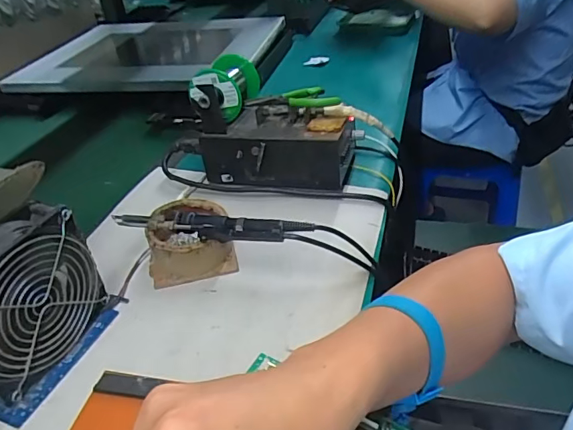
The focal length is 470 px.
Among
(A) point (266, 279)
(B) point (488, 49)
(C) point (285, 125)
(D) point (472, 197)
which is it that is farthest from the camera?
(D) point (472, 197)

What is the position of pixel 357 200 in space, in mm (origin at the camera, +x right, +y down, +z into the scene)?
(84, -17, 550)

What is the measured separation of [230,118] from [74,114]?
0.379 metres

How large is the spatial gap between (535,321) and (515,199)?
3.434 ft

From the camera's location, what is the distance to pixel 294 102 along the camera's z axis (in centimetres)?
55.8

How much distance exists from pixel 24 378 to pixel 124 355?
7.6 cm

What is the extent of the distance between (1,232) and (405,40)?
36.30 inches

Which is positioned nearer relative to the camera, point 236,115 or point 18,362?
point 18,362

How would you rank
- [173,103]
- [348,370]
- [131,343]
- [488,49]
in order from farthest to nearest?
[488,49], [173,103], [131,343], [348,370]

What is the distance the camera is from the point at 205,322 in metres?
0.437

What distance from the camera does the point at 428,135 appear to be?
1105mm

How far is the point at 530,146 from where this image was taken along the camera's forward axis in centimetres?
108.3

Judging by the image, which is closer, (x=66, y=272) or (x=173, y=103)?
(x=66, y=272)

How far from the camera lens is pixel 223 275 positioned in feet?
1.571

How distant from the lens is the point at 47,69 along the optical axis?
0.870 m

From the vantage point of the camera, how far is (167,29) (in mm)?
1066

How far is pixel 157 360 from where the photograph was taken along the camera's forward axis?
40.5 cm

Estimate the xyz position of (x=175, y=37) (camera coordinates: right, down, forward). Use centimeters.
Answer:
(-25.9, -41.4, 108.4)

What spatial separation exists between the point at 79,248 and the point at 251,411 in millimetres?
267

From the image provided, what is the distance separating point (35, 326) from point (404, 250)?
24.11 inches

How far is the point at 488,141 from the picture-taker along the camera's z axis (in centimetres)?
107.9

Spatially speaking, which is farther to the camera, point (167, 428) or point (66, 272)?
point (66, 272)

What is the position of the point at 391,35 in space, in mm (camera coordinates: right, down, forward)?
(241, -410, 1053)
